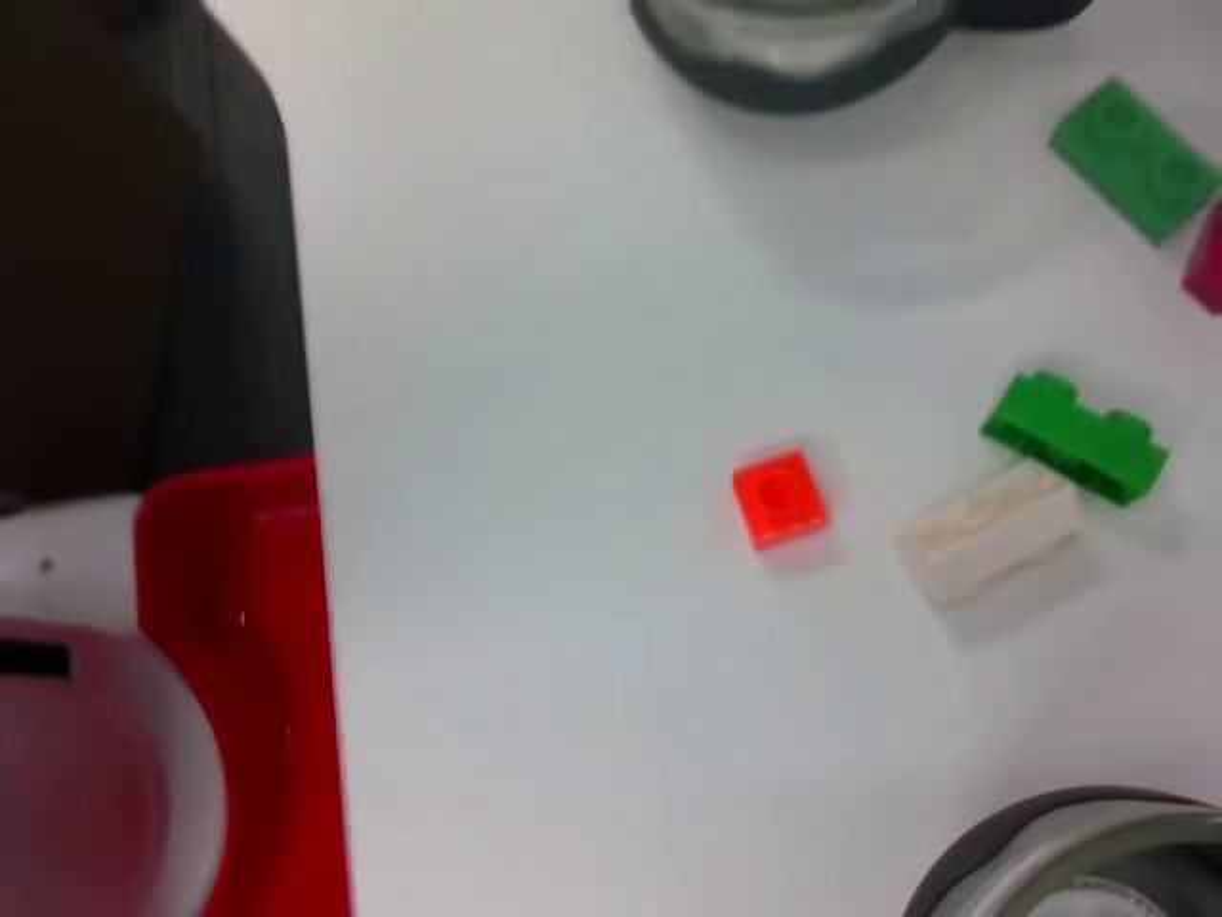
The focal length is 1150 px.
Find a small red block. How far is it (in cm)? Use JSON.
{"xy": [778, 491], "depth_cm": 23.4}
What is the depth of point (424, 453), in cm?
25.1
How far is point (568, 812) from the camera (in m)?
0.235
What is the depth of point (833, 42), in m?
0.224
